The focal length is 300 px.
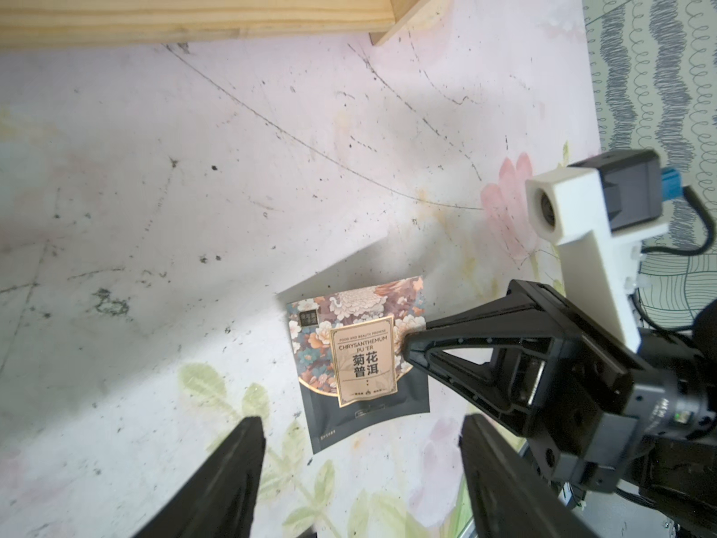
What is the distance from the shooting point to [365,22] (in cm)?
16.8

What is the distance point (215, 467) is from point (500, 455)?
7.0cm

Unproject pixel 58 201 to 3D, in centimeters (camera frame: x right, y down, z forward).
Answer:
(-11.6, -2.5, 11.7)

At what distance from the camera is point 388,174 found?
0.685 feet

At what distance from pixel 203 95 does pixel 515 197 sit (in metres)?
0.280

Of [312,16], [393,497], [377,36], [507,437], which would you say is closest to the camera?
[312,16]

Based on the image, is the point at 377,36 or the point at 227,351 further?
the point at 377,36

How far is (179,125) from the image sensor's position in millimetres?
139

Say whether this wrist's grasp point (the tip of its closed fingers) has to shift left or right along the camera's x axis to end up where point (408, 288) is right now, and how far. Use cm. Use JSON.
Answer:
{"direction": "right", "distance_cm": 2.7}

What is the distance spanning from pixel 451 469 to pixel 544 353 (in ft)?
0.490

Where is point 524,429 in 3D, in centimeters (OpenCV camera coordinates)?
(9.2, 8.3, 16.8)

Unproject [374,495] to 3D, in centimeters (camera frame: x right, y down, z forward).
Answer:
(1.1, 14.2, 20.6)

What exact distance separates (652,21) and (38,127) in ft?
2.141

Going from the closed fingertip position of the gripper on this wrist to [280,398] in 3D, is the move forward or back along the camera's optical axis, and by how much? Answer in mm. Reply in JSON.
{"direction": "forward", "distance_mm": 72}

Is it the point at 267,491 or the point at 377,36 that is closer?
the point at 267,491

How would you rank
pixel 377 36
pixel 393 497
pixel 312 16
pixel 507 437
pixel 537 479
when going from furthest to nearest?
1. pixel 507 437
2. pixel 393 497
3. pixel 377 36
4. pixel 312 16
5. pixel 537 479

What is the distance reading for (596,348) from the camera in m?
0.144

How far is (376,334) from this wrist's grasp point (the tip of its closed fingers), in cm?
8.3

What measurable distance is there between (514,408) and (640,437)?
0.169 feet

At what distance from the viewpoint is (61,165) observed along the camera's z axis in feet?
0.386

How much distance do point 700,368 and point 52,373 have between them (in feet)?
0.987

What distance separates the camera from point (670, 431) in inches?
6.05

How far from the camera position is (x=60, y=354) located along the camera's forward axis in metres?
0.119

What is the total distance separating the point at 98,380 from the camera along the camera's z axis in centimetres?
12.5

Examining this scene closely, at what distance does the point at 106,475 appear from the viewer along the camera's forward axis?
0.127 m

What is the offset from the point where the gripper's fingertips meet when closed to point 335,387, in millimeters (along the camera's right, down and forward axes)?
(-15, 17, 85)

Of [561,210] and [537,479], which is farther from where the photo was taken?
[561,210]
